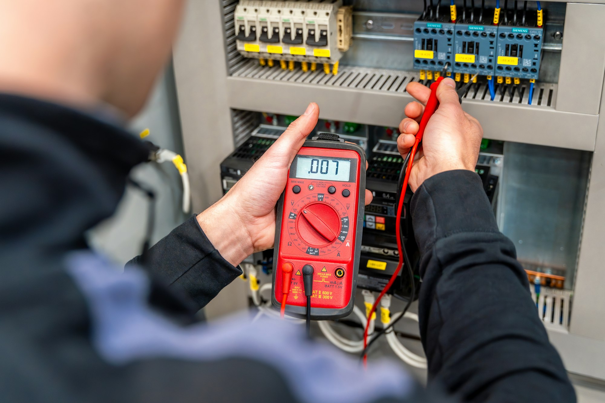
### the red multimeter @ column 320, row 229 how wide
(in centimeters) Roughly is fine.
9 centimeters

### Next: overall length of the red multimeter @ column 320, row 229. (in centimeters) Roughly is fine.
20 centimeters

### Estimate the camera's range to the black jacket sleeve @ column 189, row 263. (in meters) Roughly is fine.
0.89 meters

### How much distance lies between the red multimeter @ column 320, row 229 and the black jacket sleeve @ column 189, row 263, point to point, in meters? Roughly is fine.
0.15 meters

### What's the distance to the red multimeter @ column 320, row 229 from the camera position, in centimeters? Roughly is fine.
93 centimeters

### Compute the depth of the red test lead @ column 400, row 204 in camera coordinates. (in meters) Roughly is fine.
0.92 meters

